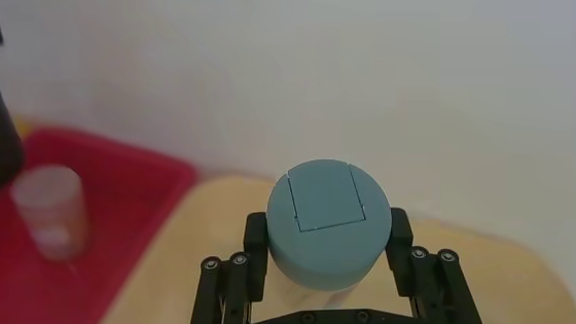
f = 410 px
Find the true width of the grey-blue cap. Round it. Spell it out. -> five centimetres
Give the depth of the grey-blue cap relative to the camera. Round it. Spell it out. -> sixteen centimetres
